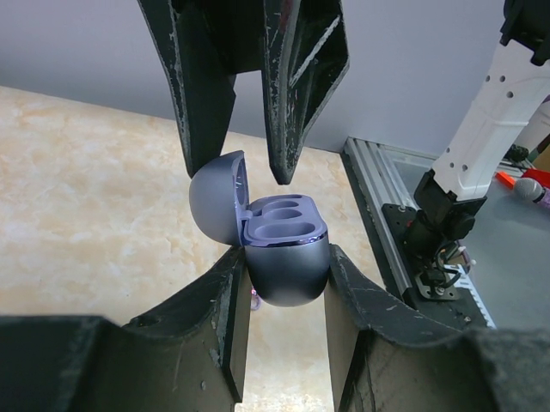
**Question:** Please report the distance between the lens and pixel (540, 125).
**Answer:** 38.2 inches

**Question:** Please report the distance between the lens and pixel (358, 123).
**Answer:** 31.7 inches

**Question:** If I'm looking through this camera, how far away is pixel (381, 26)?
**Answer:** 26.2 inches

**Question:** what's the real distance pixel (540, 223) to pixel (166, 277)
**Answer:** 31.0 inches

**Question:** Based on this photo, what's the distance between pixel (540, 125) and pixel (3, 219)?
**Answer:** 46.7 inches

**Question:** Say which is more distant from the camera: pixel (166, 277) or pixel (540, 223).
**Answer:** Pixel (540, 223)

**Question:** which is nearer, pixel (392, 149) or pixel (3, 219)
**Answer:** Pixel (3, 219)

